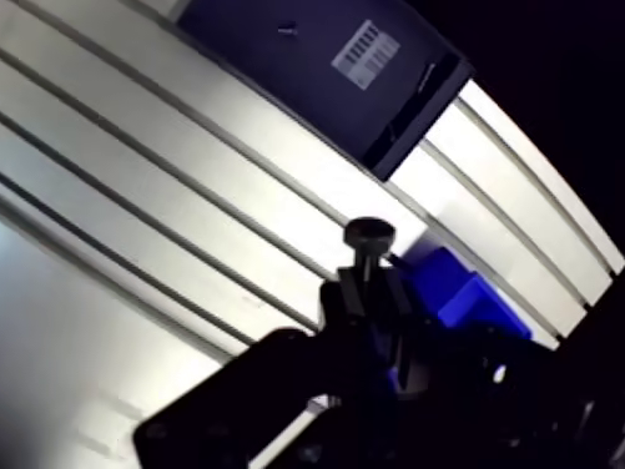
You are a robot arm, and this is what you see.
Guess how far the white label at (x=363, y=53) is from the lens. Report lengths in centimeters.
37.2
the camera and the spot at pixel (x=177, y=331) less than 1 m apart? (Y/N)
Y
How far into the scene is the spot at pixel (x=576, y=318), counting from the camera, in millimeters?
503
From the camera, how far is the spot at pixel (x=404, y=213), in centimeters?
43.2
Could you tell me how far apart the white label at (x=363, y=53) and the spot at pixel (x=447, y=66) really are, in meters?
0.071
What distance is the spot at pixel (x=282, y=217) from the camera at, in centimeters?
42.0
